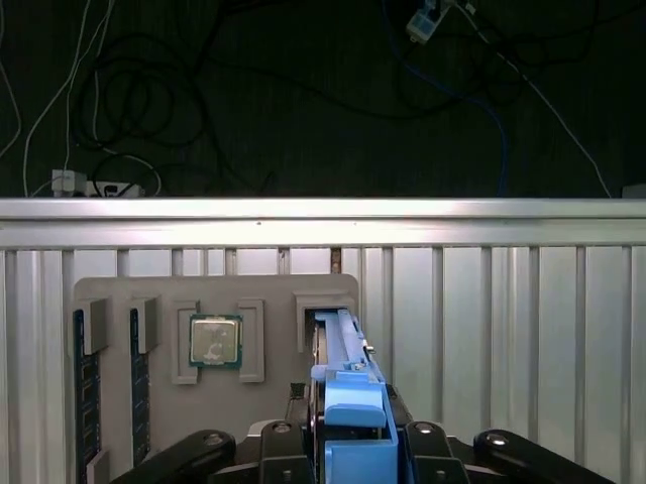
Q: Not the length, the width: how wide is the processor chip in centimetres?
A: approximately 3 centimeters
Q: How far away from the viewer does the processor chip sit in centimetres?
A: approximately 28 centimeters
